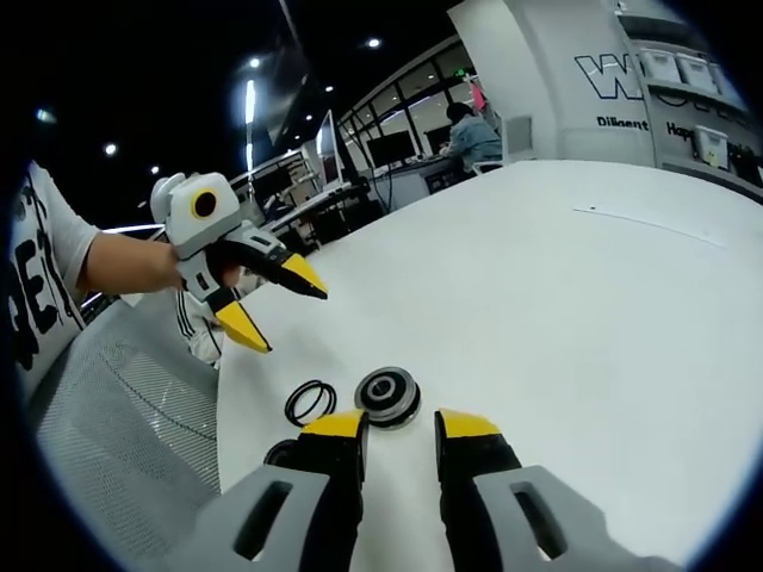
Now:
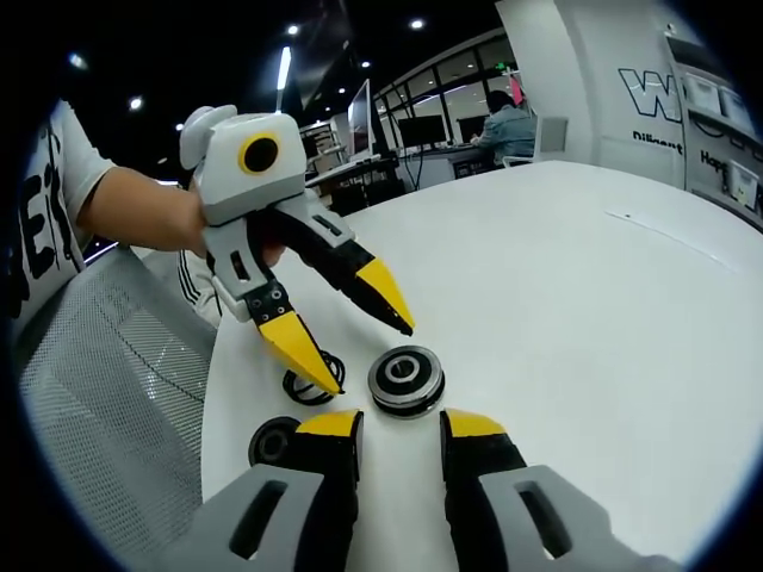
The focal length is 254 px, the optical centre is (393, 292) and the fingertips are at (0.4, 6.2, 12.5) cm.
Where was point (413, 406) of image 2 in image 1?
[394, 418]
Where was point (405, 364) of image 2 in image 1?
[384, 383]
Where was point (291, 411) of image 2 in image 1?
[295, 434]
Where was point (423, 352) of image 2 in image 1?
[398, 371]
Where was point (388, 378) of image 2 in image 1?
[370, 397]
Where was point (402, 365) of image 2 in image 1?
[381, 385]
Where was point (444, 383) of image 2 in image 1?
[419, 396]
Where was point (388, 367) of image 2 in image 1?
[369, 388]
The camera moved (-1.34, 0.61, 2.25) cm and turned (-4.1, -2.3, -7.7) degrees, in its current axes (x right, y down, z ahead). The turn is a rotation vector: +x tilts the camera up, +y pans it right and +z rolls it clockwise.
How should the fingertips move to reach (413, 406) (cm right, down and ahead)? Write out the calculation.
In image 1: (394, 418)
Lens distortion: too large to triangulate
Depth ≈ 12.1 cm
Right of the camera ≈ 1.0 cm
Down from the camera ≈ 5.9 cm
Offset = (right, down, depth) − fingertips = (1.0, 5.9, 12.1) − (0.4, 6.2, 12.5) = (0.6, -0.3, -0.4) cm
Between the fingers? yes
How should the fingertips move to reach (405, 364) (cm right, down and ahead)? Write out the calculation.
In image 1: (384, 383)
Lens distortion: too large to triangulate
Depth ≈ 13.8 cm
Right of the camera = (x − centre x) × depth ÷ focal length = (405 − 393) × 13.8 ÷ 254 = 0.7 cm
Down from the camera = (y − centre y) × depth ÷ focal length = (364 − 292) × 13.8 ÷ 254 = 3.9 cm
Offset = (right, down, depth) − fingertips = (0.7, 3.9, 13.8) − (0.4, 6.2, 12.5) = (0.3, -2.3, 1.3) cm
Between the fingers? no
